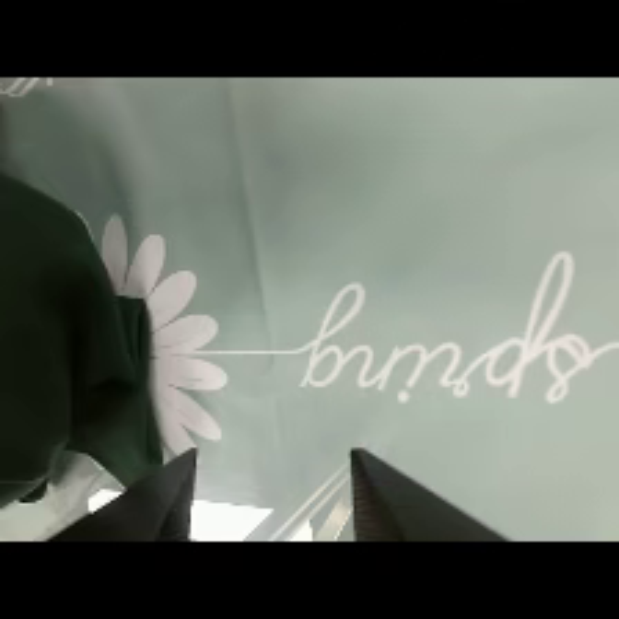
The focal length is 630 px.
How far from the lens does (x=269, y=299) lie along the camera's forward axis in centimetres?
24.6

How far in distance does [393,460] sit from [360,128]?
0.393 feet

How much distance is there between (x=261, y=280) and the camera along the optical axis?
245mm

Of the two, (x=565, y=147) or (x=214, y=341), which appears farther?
(x=214, y=341)

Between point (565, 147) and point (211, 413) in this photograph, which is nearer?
point (565, 147)

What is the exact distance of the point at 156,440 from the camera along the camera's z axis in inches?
11.18

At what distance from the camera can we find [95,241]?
28.2cm

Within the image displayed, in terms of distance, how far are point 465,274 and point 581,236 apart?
0.04 metres

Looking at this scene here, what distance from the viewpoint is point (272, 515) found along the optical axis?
27.5cm

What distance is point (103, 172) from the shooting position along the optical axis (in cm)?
26.9

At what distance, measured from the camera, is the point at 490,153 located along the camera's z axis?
0.631 ft

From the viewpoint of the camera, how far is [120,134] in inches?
10.18

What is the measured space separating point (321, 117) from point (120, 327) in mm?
117

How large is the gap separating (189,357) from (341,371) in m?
0.07

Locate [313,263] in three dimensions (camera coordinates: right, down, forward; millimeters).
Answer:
(16, -29, 232)

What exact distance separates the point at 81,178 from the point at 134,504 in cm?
17.4

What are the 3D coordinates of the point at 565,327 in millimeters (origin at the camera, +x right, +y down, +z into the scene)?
(91, -5, 196)

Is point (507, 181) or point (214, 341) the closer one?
point (507, 181)

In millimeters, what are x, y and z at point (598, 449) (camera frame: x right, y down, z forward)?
(104, 33, 201)

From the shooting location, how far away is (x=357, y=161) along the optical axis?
213 millimetres

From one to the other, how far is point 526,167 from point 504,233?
2.0 centimetres
